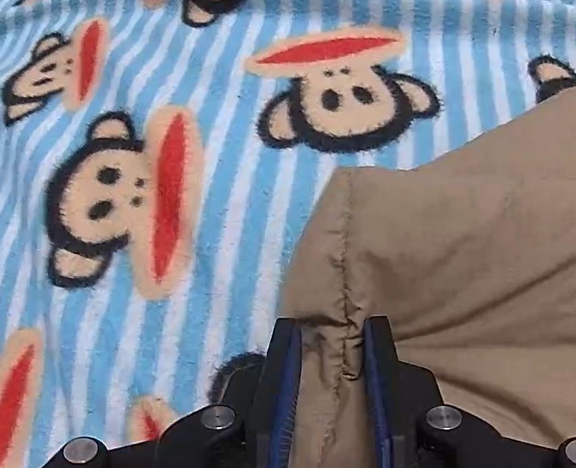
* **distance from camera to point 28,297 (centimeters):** 15.5
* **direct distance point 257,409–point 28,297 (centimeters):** 11.9
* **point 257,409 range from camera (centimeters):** 8.6
